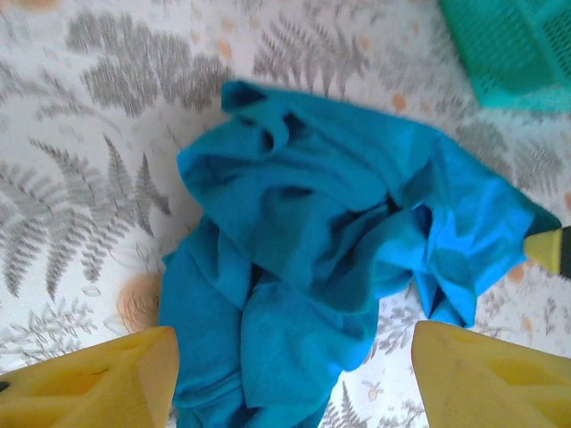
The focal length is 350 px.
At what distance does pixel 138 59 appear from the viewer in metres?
0.271

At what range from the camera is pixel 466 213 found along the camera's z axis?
0.892 ft

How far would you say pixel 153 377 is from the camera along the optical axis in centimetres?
7.9

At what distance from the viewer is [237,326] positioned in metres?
0.200

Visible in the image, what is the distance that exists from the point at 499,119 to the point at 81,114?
526 mm

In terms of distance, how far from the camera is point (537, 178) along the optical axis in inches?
19.80

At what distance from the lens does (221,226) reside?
0.194m

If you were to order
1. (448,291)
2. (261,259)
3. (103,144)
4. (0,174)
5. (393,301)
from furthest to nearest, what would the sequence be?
(393,301) → (448,291) → (103,144) → (0,174) → (261,259)

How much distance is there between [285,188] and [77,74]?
17.6 centimetres

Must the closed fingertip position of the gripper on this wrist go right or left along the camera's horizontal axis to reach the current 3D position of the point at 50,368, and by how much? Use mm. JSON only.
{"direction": "left", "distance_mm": 50}

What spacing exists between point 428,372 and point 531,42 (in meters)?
0.460

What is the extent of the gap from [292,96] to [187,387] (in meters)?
0.205

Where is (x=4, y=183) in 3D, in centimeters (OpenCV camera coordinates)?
(-17.2, -1.9, 20.8)

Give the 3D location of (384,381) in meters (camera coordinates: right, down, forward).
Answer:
(0.080, 0.139, 0.288)

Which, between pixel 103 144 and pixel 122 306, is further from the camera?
pixel 103 144

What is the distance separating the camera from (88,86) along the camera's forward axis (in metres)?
0.248

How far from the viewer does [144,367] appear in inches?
2.95

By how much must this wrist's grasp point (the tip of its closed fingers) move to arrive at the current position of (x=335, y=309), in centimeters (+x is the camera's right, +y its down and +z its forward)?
(2.1, 1.2, 7.7)

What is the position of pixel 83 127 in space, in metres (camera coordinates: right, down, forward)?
(-0.142, -0.060, 0.238)

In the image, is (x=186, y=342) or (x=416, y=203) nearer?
(x=186, y=342)

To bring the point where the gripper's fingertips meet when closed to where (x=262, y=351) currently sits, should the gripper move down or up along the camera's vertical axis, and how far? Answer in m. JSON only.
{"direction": "down", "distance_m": 0.042}

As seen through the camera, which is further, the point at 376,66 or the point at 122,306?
the point at 376,66

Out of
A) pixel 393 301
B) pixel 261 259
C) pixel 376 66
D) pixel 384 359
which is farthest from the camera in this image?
pixel 376 66

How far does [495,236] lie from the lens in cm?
28.4

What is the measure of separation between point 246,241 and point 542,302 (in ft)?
1.366

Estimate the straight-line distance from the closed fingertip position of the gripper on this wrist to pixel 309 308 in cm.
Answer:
10.3

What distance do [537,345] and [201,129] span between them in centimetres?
43.1
